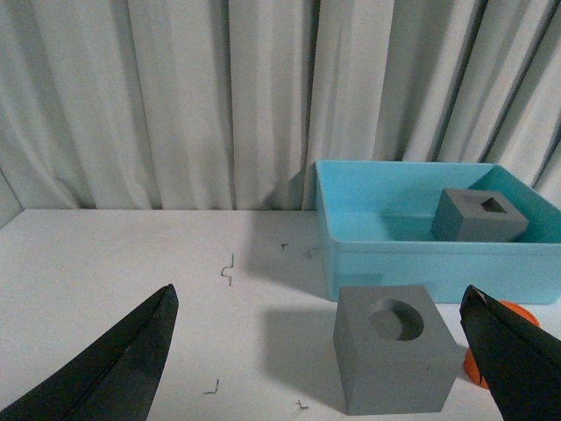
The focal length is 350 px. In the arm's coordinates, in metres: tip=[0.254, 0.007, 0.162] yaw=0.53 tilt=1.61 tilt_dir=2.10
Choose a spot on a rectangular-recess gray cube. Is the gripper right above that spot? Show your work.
Rectangular-recess gray cube: at (470, 215)
Where the gripper would land: below the image
Gap right in the image ~ 0.255 m
Gap up in the image ~ 0.334 m
Image right, in the arm's axes = (cos(yaw), sin(yaw)) = (cos(0.53), sin(0.53)) = (0.863, 0.506)
Image up, in the arm's axes = (-sin(yaw), cos(yaw)) = (-0.506, 0.863)
Move = gap right * image right + gap up * image up = 0.255 * (0.863, 0.506) + 0.334 * (-0.506, 0.863) = (0.051, 0.417) m
New position = tip + move = (0.254, 0.007) + (0.051, 0.417) = (0.305, 0.424) m
Length of the move = sqrt(0.051**2 + 0.417**2) = 0.420 m
Lined up (within 0.02 m)? 0.420 >= 0.02, so no
